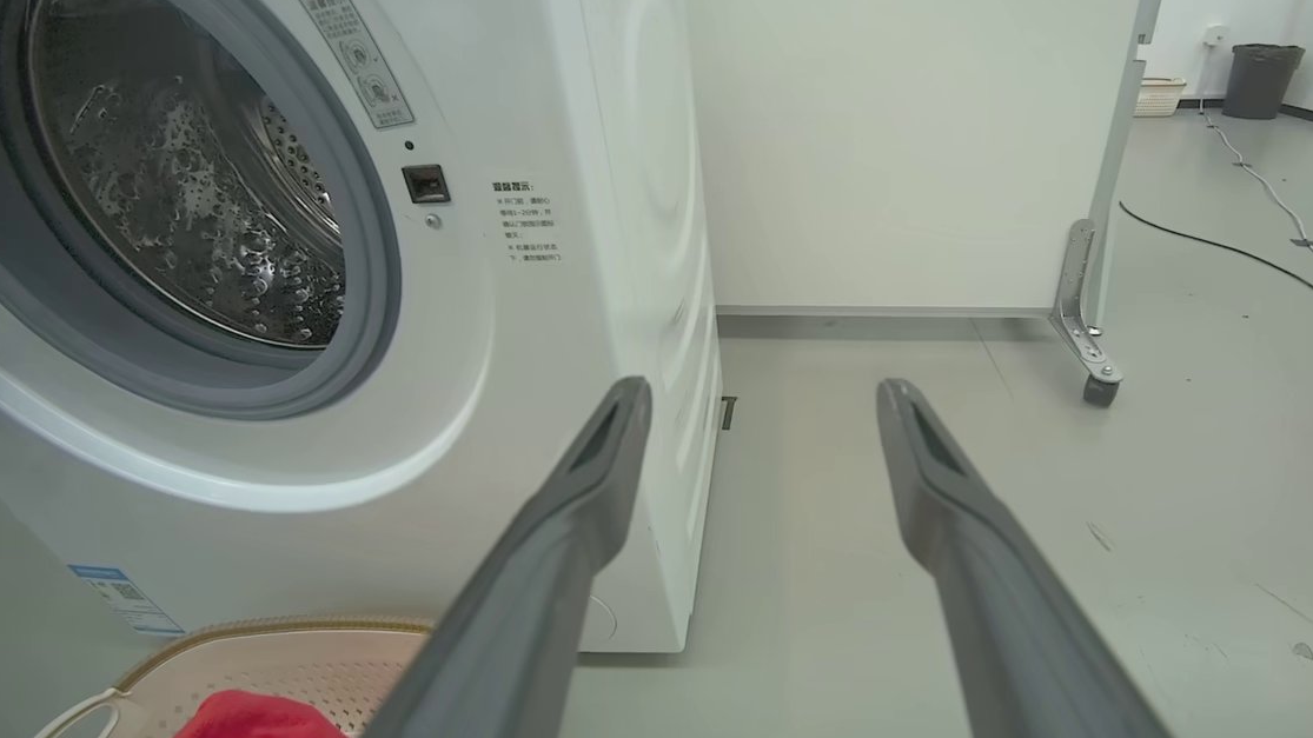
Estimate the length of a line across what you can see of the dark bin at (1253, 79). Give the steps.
Actual size: about 22.4 cm
Edge pixels: (1229, 75), (1289, 85)
Size in the image = sqrt((1289 - 1229)^2 + (85 - 75)^2) = 61 px
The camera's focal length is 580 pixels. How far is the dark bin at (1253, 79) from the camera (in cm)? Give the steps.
Distance = focal length * actual size / size in the image = 580 * 22.4 / 61 = 213.0 cm
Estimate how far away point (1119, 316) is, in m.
1.054
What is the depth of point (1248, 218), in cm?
141.1
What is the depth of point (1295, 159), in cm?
177.5
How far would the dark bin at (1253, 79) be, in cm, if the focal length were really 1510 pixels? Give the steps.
Distance = focal length * actual size / size in the image = 1510 * 22.4 / 61 = 554.5 cm
